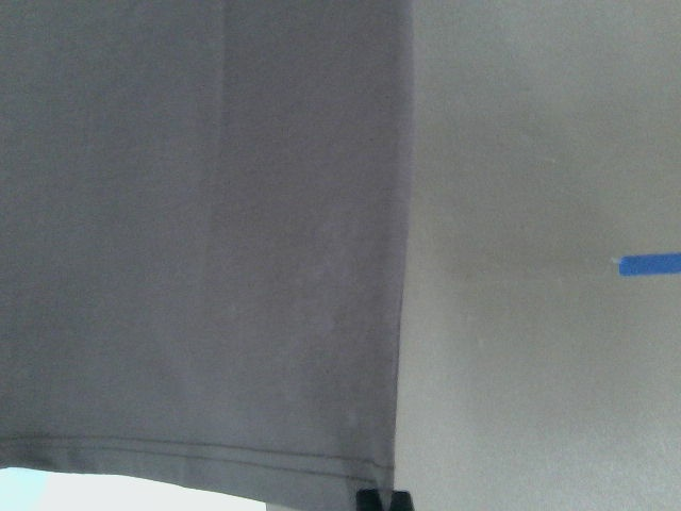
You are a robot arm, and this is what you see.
Is the surface at (266, 47) nearer the camera than the surface at (346, 491), or is it the reverse? the surface at (346, 491)
Measure how far the surface at (186, 152) and the surface at (452, 327) are from each other. 0.183 meters
Is the surface at (150, 78) out past 0.55 meters from the camera? no
Please tell me the depth of the surface at (361, 132) as seen from the camera. 0.267 meters
